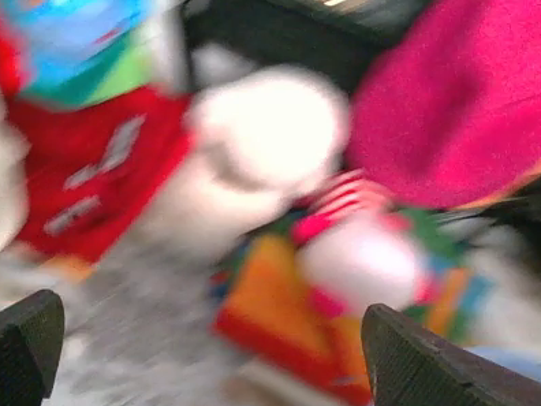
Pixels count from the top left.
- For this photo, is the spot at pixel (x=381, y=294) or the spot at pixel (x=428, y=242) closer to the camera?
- The spot at pixel (x=381, y=294).
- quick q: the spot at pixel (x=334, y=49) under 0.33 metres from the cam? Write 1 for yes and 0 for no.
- 0
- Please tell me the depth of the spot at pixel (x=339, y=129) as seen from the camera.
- 0.513 metres.
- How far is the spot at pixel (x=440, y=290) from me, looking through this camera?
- 0.609 metres.
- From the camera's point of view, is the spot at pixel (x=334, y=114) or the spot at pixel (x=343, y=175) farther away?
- The spot at pixel (x=343, y=175).
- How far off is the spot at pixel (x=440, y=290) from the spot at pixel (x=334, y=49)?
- 0.304 metres.
